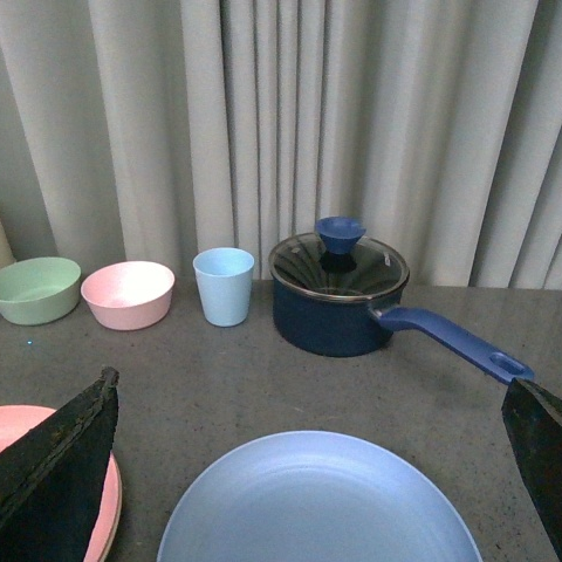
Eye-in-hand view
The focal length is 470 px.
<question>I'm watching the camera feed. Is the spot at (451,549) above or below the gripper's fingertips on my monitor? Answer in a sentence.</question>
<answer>The spot at (451,549) appears below the gripper's fingertips in the photo.</answer>
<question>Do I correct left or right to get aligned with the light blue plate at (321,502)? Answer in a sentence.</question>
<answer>Relative to my fingers, the light blue plate at (321,502) is on my right.</answer>
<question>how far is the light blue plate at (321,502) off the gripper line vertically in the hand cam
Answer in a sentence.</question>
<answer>For the arm to point straight at the light blue plate at (321,502), its up/down shift in the gripper's own frame is 271 mm down.</answer>
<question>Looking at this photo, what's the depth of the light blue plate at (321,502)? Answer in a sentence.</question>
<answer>The depth at the light blue plate at (321,502) is 377 mm.</answer>
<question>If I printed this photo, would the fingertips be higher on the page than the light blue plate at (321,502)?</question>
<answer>Yes.</answer>
